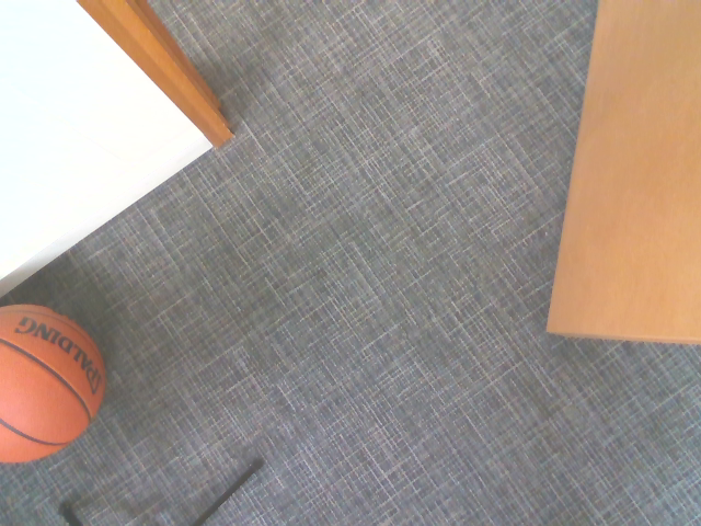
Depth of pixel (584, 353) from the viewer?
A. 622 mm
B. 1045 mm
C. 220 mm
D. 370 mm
B
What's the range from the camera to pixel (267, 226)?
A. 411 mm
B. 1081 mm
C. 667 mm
B
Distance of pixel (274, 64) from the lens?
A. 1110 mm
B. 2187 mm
A
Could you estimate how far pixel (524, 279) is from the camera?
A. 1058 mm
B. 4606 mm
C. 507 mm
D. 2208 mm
A
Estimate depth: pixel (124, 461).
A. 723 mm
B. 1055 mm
B
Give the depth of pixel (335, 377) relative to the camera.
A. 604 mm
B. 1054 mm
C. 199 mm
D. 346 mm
B
